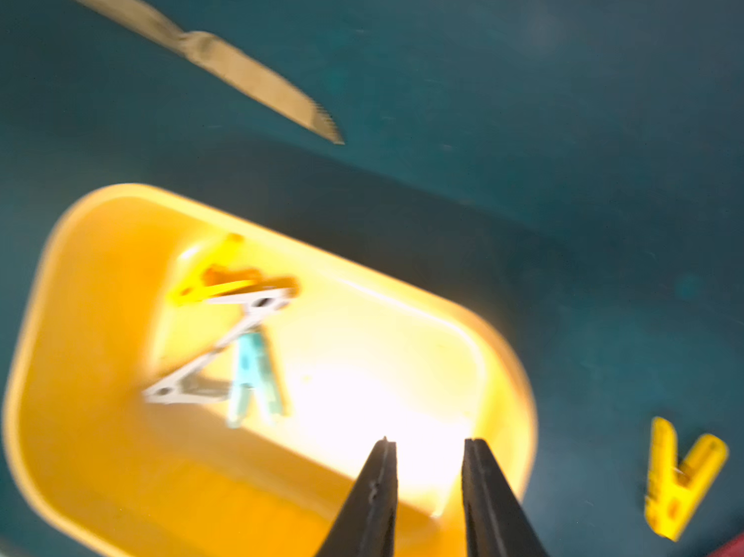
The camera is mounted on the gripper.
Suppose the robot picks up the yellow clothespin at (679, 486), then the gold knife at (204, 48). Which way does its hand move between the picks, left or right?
Left
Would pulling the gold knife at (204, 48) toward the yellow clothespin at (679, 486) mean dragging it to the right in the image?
Yes
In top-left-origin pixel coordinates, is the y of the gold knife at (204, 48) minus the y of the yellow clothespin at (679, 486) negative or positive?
Negative
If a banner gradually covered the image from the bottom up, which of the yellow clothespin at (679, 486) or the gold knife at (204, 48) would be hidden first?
The yellow clothespin
